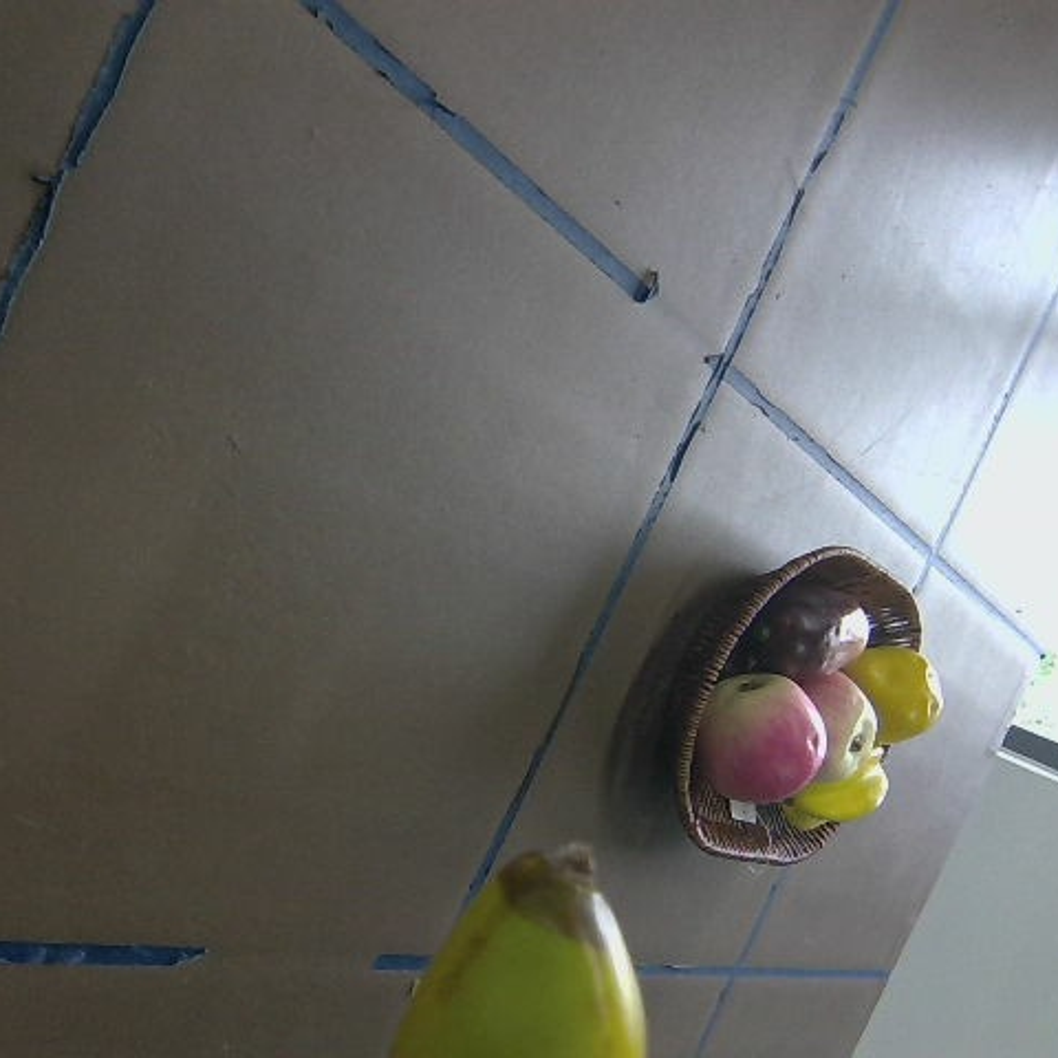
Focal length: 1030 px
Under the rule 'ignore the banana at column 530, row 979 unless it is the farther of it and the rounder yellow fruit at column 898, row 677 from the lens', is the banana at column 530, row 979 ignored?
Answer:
Yes.
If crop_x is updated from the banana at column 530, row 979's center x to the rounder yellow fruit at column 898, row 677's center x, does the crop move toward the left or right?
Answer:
Right.
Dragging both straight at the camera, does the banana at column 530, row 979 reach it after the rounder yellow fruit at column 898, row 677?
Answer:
No.
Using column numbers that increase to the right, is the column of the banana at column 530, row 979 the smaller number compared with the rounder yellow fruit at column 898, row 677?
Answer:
Yes.
